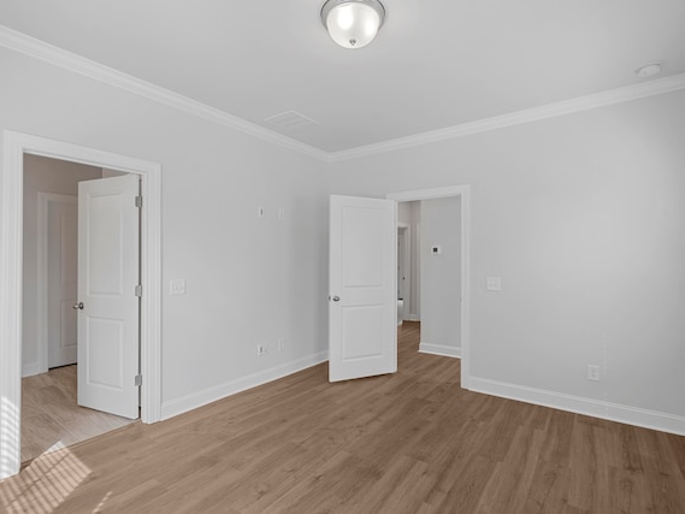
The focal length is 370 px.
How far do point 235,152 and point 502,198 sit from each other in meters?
2.77

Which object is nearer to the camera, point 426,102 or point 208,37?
point 208,37

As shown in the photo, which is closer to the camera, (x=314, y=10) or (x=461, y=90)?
(x=314, y=10)

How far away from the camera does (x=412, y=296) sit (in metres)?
8.35

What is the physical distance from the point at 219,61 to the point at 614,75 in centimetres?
302

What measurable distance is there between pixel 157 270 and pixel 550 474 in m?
3.29

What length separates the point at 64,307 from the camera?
4.93 metres

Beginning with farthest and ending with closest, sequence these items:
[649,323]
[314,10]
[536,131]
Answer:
[536,131] > [649,323] > [314,10]

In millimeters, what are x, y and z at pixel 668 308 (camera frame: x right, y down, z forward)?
(2615, 414, 2926)

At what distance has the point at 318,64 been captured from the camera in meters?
2.75

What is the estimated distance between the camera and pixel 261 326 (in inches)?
165

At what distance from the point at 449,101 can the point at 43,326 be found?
211 inches

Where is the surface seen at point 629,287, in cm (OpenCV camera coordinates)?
(242, 25, 309)

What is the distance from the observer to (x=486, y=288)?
3.83 metres

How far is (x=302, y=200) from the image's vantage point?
15.6ft

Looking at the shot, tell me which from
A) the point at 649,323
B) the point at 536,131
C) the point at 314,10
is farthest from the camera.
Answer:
the point at 536,131

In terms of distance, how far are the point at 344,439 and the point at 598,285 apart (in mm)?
2537

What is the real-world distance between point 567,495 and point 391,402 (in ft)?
5.47

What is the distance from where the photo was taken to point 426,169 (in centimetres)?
426

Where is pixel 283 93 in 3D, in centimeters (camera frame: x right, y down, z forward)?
(-51, -141, 323)

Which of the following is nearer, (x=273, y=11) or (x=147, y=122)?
(x=273, y=11)

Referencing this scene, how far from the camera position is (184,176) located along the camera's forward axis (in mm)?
3419

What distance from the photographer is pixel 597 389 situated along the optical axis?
10.6 feet
